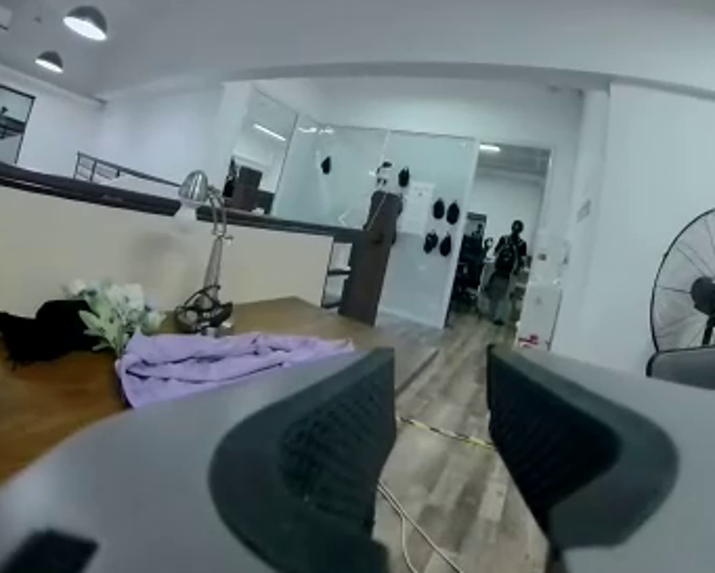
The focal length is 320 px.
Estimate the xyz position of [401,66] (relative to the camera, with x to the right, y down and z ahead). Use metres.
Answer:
(0.239, -1.453, 1.748)

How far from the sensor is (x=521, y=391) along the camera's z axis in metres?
0.087

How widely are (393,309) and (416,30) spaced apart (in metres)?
3.194

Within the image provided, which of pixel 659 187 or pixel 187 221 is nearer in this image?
pixel 187 221

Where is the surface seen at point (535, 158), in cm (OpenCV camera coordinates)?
(214.3, -148.7, 317.7)

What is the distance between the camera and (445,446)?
1678mm

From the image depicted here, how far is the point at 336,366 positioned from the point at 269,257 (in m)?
1.076

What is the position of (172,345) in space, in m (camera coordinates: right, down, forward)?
(-0.374, 0.131, 0.650)

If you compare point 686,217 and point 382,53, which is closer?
point 686,217

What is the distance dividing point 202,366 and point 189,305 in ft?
0.845

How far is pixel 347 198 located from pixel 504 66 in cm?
312.9

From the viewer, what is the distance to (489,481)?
1401 millimetres

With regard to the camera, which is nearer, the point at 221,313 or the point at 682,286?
the point at 221,313

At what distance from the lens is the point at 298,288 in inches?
51.66

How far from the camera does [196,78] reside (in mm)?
3061

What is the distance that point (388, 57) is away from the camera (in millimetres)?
1737

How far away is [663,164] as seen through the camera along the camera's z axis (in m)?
1.023

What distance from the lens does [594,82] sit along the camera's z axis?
3.871 ft

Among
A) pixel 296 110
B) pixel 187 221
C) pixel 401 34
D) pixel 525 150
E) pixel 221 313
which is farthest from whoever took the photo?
pixel 296 110

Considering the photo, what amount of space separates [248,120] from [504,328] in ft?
14.299

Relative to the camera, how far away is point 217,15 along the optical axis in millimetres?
2707

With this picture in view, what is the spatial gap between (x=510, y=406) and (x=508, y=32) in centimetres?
210.1

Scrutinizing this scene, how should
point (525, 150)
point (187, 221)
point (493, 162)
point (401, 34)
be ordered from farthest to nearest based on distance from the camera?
point (493, 162) → point (525, 150) → point (401, 34) → point (187, 221)
